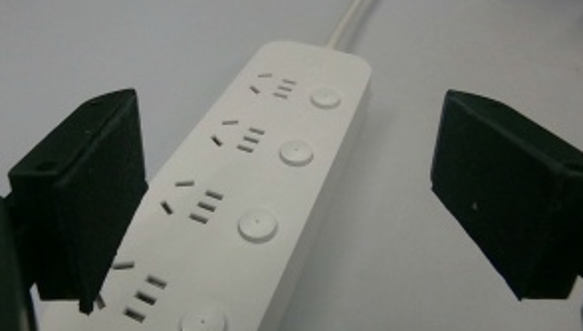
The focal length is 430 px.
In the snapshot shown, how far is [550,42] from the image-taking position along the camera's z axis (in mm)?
324

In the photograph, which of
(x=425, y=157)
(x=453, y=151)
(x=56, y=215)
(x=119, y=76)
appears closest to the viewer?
(x=56, y=215)

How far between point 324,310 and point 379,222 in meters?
0.051

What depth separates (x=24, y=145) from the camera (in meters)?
0.231

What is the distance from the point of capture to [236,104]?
214 millimetres

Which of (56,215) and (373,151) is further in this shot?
(373,151)

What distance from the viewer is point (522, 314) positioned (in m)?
0.176

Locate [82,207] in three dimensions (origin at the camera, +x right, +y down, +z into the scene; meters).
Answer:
(-0.038, 0.008, 0.075)

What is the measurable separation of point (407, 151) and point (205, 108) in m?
0.120

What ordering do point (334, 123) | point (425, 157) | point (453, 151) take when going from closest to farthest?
point (453, 151) < point (334, 123) < point (425, 157)

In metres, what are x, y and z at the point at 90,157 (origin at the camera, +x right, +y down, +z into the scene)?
(-0.037, -0.001, 0.077)

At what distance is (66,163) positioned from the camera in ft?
0.233

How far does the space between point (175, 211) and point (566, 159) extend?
5.12 inches

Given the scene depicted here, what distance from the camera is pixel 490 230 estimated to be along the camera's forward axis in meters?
0.093

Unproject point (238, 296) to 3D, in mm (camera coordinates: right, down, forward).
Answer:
(-18, 43, 144)

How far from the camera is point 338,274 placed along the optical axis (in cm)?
18.5

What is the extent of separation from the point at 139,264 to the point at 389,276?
100 millimetres

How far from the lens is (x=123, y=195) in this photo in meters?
0.094

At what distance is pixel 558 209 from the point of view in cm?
7.7

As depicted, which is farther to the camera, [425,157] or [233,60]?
[233,60]

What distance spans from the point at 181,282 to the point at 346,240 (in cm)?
7.9

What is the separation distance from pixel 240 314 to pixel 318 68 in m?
0.144
